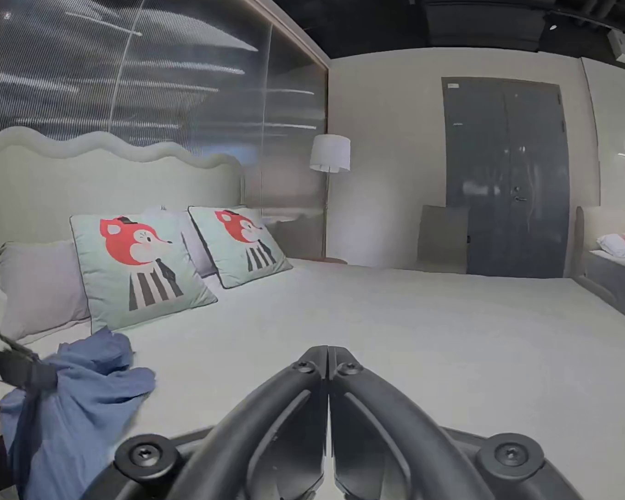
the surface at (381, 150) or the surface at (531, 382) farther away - the surface at (381, 150)
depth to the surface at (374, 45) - 2.50 m
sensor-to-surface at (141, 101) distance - 1.00 m
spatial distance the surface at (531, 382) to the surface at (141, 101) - 1.75 m
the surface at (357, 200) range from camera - 2.86 m
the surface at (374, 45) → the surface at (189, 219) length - 3.04 m
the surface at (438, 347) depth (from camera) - 0.53 m
